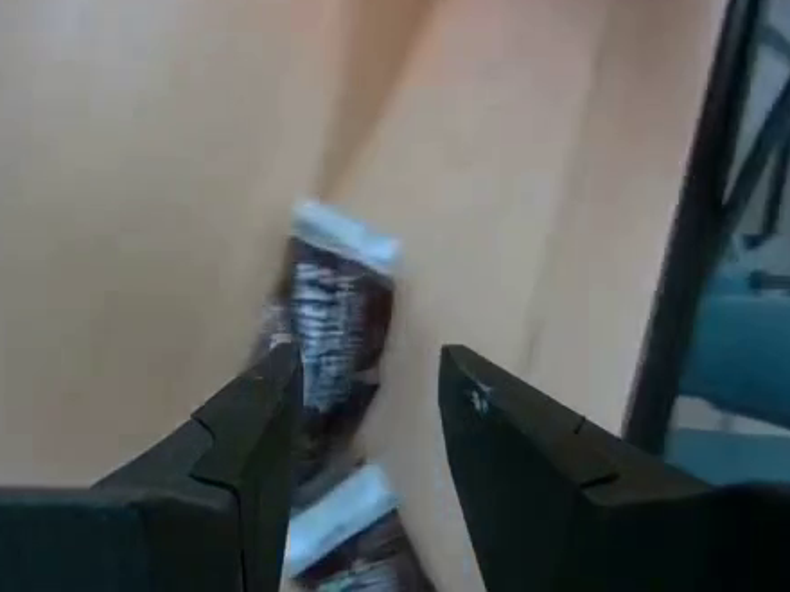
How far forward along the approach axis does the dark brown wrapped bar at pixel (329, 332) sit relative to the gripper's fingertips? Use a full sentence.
The forward distance from the fingertips along the gripper's pointing direction to the dark brown wrapped bar at pixel (329, 332) is 21 millimetres.
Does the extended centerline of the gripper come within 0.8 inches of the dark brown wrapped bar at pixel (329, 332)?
yes
